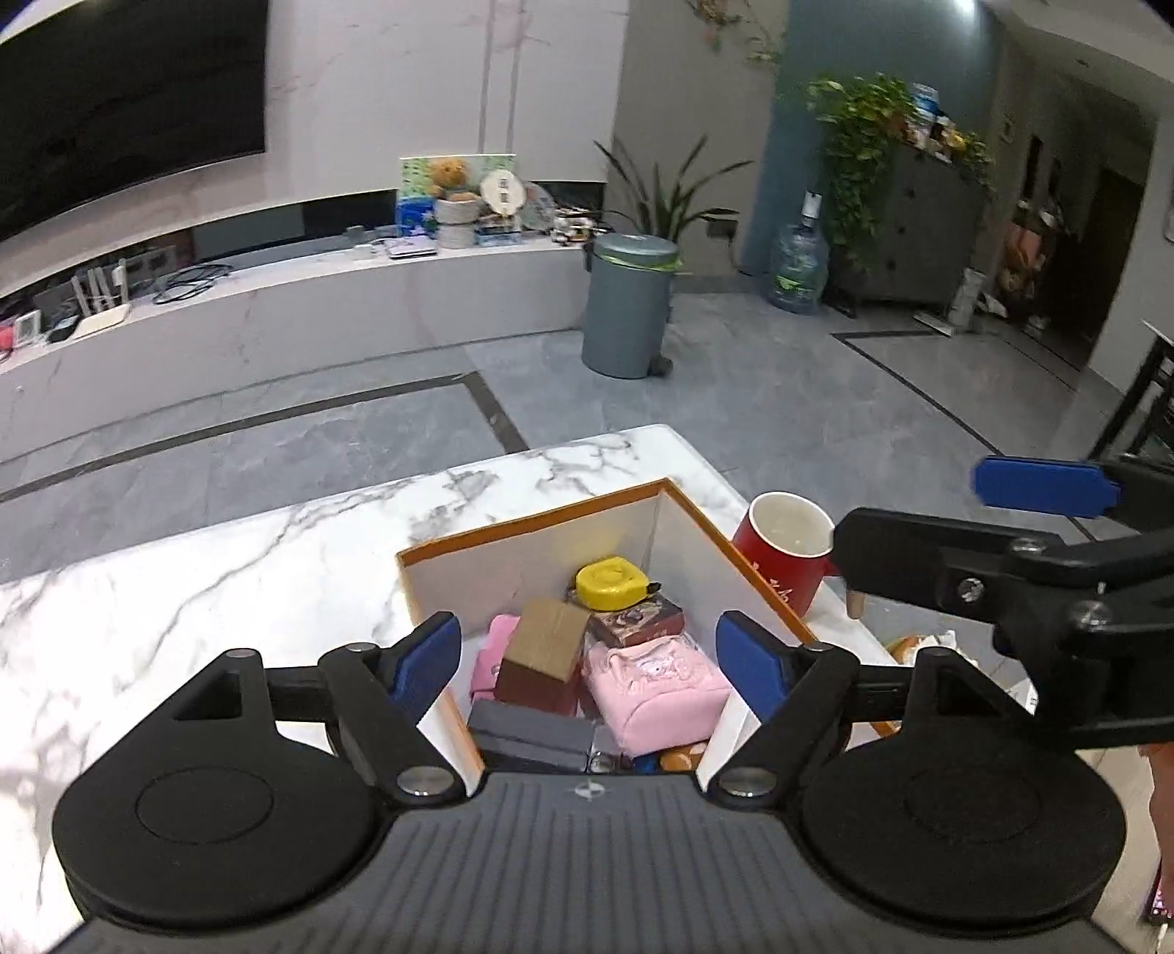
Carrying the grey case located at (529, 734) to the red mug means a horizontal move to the right in the frame.
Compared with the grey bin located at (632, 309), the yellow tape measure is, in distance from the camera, closer.
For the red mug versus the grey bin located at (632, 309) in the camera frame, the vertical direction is down.
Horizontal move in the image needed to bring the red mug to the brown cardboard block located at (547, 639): left.
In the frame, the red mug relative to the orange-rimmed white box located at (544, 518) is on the right.
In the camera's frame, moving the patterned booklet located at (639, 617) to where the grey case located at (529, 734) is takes 0.066m left, 0.046m down and 0.091m back.
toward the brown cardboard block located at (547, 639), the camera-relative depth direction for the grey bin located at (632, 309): closer
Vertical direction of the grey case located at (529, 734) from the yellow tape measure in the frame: down
